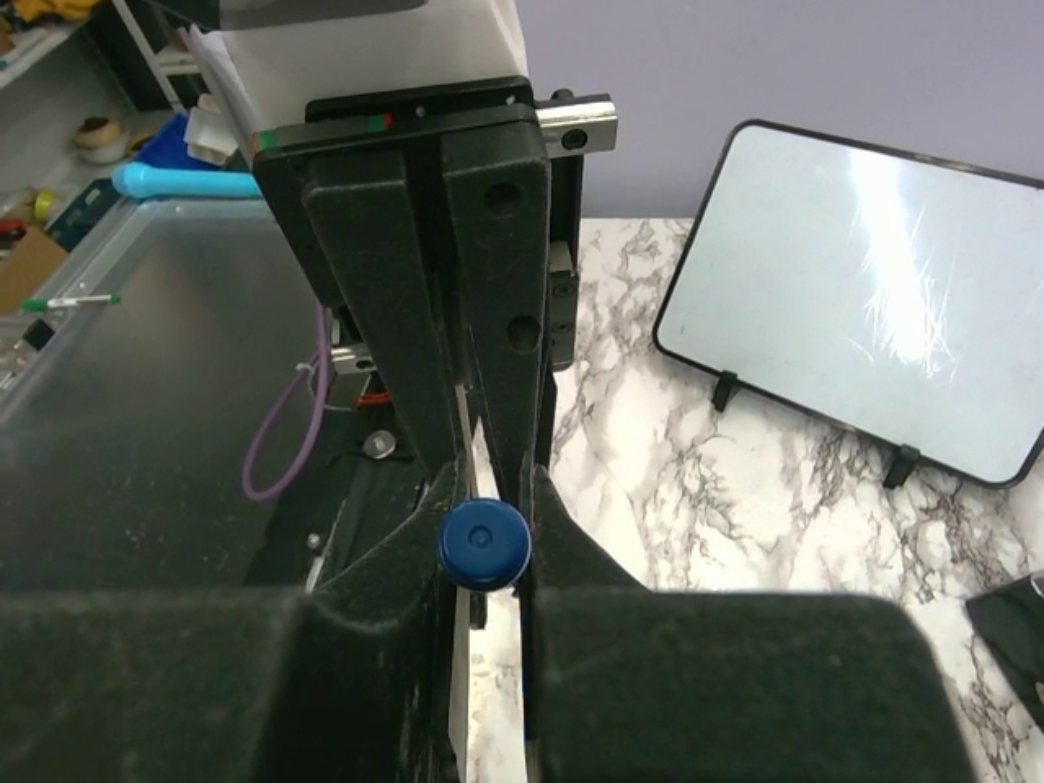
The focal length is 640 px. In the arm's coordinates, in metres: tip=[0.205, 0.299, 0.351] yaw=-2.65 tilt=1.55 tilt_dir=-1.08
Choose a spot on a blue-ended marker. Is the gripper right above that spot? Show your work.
Blue-ended marker: at (483, 537)
Spot straight below the gripper: (576, 753)
Gap right in the image ~ 0.005 m (measured in the arm's xy plane; from this camera angle, the point appears left of the landing spot)
Gap up in the image ~ -0.037 m (measured in the arm's xy plane; from this camera angle, the point appears above the landing spot)
Image right, in the arm's axes = (cos(yaw), sin(yaw)) = (cos(-2.65), sin(-2.65)) = (-0.882, -0.472)
Image up, in the arm's axes = (-sin(yaw), cos(yaw)) = (0.472, -0.882)
Move = gap right * image right + gap up * image up = 0.005 * (-0.882, -0.472) + (-0.037) * (0.472, -0.882) = (-0.022, 0.030) m
Target = tip + move = (0.205, 0.299) + (-0.022, 0.030) = (0.183, 0.329) m
Length of the move = sqrt((-0.022)**2 + 0.030**2) = 0.037 m
Lined up (within 0.02 m)? 0.037 >= 0.02, so no
